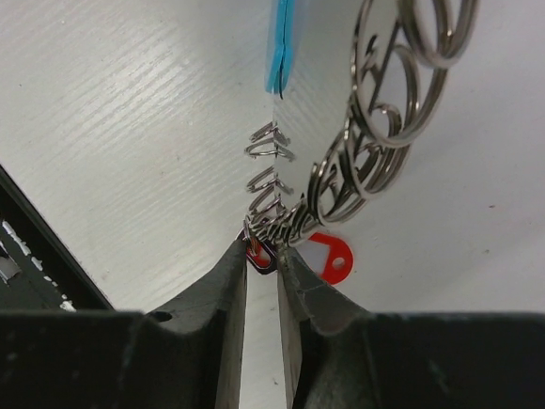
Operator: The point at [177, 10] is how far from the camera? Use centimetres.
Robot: ~14.3 cm
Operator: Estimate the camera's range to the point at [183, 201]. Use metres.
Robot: ~0.160 m
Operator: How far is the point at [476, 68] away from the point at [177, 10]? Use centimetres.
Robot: ~12.1 cm
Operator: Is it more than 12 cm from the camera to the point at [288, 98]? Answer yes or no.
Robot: yes
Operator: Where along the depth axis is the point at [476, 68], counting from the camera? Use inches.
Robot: ~5.8 in
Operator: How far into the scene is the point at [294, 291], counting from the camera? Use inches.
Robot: ~3.6 in
